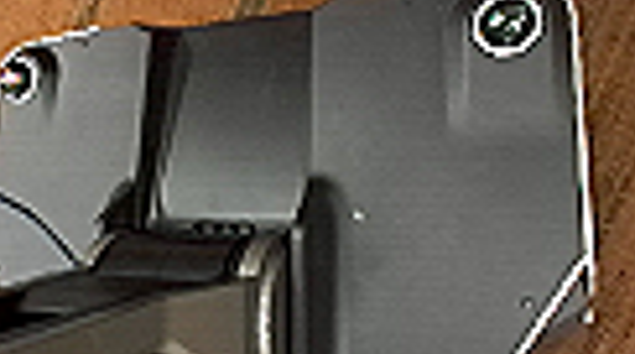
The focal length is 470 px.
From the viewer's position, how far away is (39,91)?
54.0 cm

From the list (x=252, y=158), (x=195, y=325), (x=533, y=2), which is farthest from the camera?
(x=252, y=158)

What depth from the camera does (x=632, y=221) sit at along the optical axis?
60.9cm

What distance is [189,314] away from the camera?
29.7 cm

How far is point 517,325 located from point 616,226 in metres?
0.341

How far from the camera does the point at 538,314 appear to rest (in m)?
0.363

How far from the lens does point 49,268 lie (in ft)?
1.661

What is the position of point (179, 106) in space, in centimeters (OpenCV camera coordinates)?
(-15.5, -7.9, 52.3)

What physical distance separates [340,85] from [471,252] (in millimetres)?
184

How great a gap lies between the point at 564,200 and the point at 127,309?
32.4cm

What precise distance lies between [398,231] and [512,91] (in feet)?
0.487

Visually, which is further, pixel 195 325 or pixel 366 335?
pixel 366 335

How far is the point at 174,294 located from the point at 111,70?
334mm

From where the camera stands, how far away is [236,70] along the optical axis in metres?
0.514

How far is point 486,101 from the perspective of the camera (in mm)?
396

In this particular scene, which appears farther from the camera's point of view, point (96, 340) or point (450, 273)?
point (450, 273)

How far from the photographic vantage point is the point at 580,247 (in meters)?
0.366

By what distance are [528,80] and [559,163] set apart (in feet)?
0.236

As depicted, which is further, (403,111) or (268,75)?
(268,75)

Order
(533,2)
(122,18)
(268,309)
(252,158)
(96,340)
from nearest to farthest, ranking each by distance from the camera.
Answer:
(96,340), (268,309), (533,2), (252,158), (122,18)

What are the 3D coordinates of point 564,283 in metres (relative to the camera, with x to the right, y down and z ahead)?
(0.187, 0.081, 0.363)

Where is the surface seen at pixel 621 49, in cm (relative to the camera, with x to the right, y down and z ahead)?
(38.9, -16.3, 61.7)

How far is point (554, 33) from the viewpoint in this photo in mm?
389
